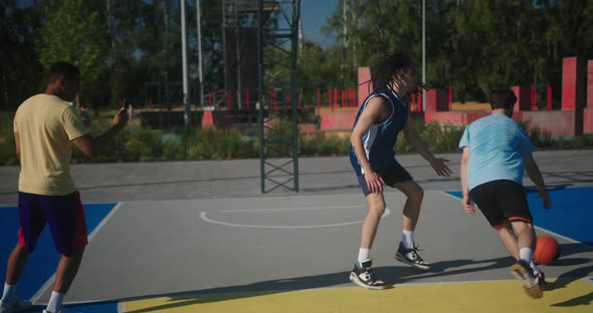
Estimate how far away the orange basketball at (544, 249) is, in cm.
593.4
